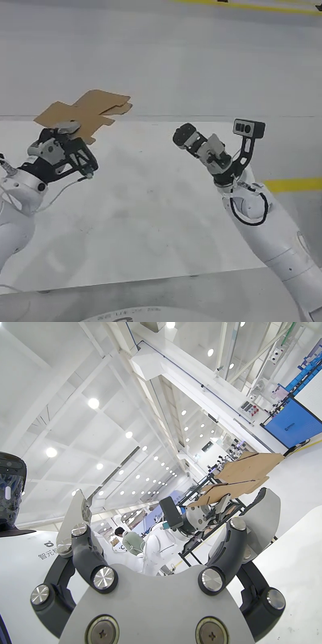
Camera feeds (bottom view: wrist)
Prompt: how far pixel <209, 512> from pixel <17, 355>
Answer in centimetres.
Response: Close to 366.2 centimetres.

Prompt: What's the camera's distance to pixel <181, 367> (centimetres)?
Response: Around 354.1 centimetres.

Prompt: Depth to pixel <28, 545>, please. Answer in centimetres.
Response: Somewhere near 32.3 centimetres.

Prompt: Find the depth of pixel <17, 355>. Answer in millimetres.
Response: Somewhere near 2116 millimetres.

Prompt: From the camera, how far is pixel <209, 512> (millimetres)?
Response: 350 millimetres or so.

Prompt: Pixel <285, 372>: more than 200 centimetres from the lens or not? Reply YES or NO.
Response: YES

